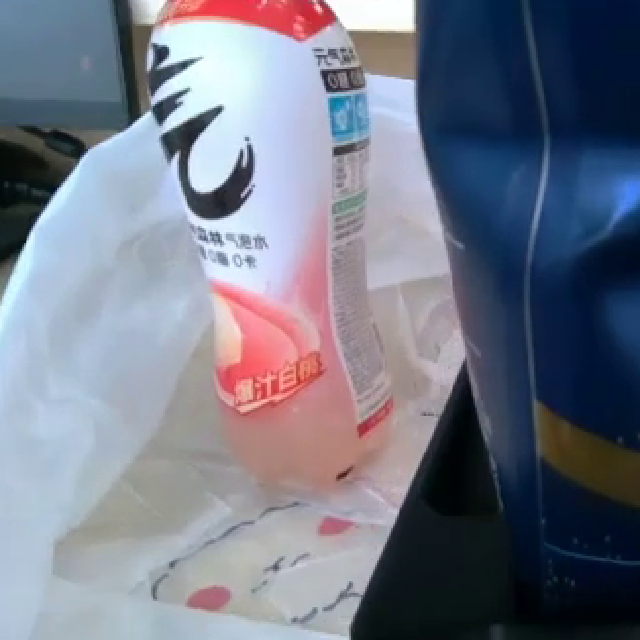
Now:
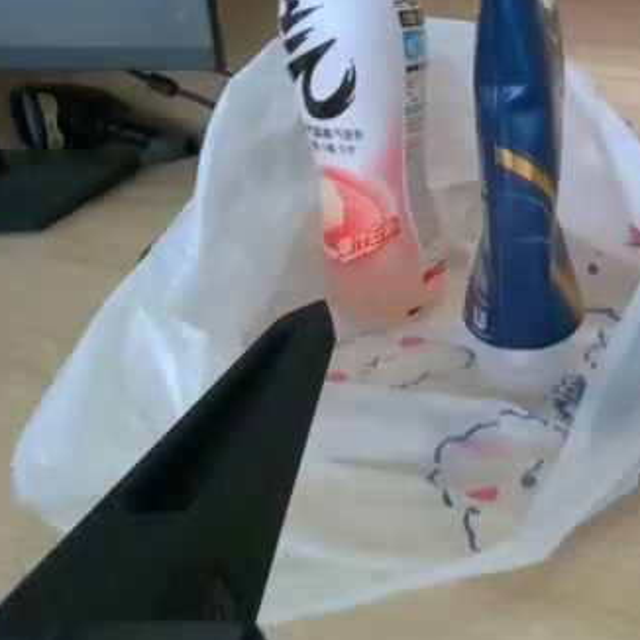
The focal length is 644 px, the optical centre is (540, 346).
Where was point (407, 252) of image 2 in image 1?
[334, 398]
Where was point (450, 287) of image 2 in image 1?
[398, 430]
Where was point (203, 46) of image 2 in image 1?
[111, 101]
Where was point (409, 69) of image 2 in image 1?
[338, 152]
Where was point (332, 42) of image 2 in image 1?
[218, 111]
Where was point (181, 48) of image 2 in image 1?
[83, 102]
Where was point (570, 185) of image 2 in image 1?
hidden
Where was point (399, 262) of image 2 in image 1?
[322, 412]
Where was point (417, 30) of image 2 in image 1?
[350, 96]
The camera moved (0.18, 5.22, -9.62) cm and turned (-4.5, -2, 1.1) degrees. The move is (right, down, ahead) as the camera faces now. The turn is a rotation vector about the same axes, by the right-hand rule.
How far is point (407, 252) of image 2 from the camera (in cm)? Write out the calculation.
In image 1: (334, 398)
Lens distortion: small
Without the rotation = (334, 398) rotated by (4.5, 2, -1.1) degrees = (360, 351)
Parallax in y = 351 − 252 = 99 px
Pixels from centre = 351 − 346 = 5 px
Depth = (focal length × move down − pixels from centre × move ahead) ÷ parallax = (644 × 5.22 − 5 × (-9.62)) ÷ 99 = (3361.68 − (-48.1)) ÷ 99 = 3409.78 ÷ 99 = 34.4 cm
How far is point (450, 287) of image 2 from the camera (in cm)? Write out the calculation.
In image 1: (398, 430)
Lens distortion: small
Without the rotation = (398, 430) rotated by (4.5, 2, -1.1) degrees = (423, 381)
Parallax in y = 381 − 287 = 94 px
Pixels from centre = 381 − 346 = 35 px
Depth = (focal length × move down − pixels from centre × move ahead) ÷ parallax = (644 × 5.22 − 35 × (-9.62)) ÷ 94 = (3361.68 − (-336.7)) ÷ 94 = 3698.38 ÷ 94 = 39.3 cm
